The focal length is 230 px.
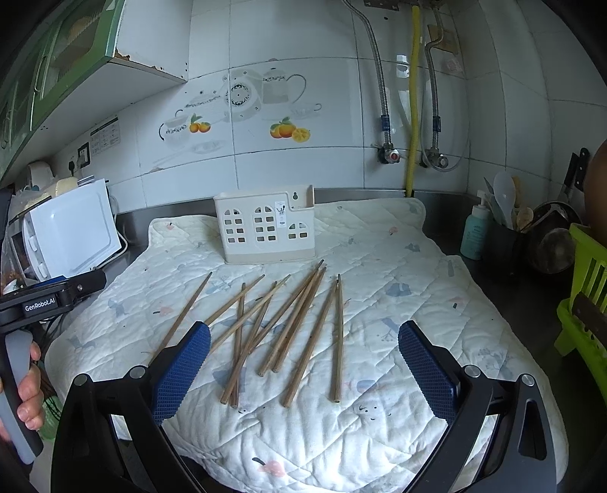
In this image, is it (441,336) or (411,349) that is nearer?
(411,349)

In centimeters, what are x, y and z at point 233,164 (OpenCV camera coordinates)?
(-18.4, -24.8, 56.1)

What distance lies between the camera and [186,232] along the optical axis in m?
0.605

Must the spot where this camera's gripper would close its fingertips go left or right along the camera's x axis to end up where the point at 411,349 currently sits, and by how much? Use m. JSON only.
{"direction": "right", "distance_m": 0.048}

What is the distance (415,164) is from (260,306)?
518 millimetres

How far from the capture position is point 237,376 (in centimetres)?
22.7

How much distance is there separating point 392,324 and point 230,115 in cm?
59.1

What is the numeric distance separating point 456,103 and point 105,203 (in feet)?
3.505

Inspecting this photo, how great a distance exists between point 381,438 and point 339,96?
0.646 meters

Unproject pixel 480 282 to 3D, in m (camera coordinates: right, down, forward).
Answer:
(0.346, 0.048, 0.359)

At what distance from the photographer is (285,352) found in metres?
0.258

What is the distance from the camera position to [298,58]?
42.7cm

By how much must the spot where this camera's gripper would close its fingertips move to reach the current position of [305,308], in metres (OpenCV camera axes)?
(0.002, 0.036, 0.201)

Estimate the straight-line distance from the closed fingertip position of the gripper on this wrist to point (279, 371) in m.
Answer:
0.143

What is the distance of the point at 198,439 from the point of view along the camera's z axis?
15.5 centimetres

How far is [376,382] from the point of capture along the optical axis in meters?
0.213

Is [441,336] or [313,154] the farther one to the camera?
[313,154]

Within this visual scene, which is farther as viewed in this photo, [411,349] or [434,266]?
[434,266]

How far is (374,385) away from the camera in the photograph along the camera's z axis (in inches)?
8.22

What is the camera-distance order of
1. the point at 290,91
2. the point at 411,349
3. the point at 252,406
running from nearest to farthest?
the point at 411,349 → the point at 252,406 → the point at 290,91

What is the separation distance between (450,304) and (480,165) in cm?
44.0

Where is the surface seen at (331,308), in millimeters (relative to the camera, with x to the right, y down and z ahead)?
(41, 74, 334)

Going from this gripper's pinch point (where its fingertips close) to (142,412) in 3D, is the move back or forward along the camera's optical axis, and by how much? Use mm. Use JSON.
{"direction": "back", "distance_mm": 86}

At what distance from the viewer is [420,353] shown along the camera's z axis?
0.083 metres

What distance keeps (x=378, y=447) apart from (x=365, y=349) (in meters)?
0.124

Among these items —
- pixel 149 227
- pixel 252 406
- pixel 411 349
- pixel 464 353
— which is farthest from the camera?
pixel 149 227

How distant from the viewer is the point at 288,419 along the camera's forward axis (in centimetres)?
18.1
